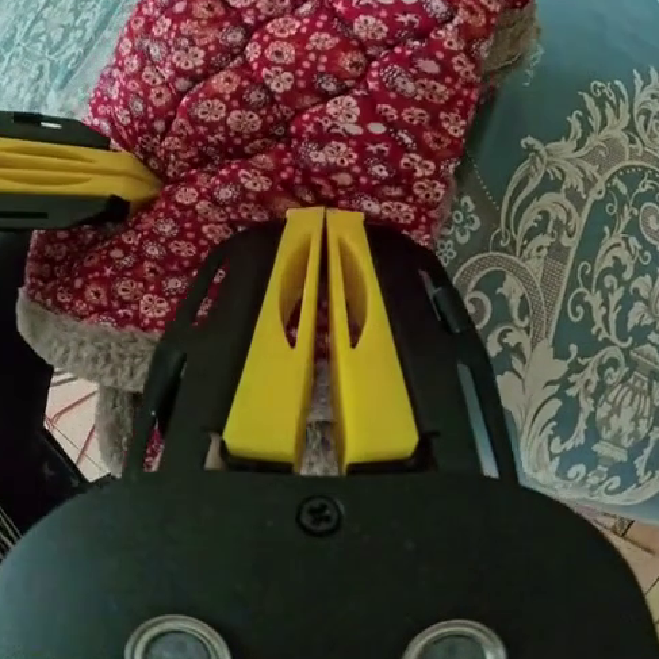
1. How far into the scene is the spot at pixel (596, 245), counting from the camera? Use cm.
It's about 30.8 centimeters away.
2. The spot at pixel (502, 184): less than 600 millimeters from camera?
Yes
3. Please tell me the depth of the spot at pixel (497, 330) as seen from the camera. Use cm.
Looks like 32.6 centimeters.
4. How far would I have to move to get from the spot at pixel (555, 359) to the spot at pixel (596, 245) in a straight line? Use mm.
My estimate is 115 millimeters.
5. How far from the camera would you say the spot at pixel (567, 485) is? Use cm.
Close to 34.4 centimeters.
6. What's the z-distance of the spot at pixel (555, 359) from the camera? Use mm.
The spot at pixel (555, 359) sits about 323 millimeters away.
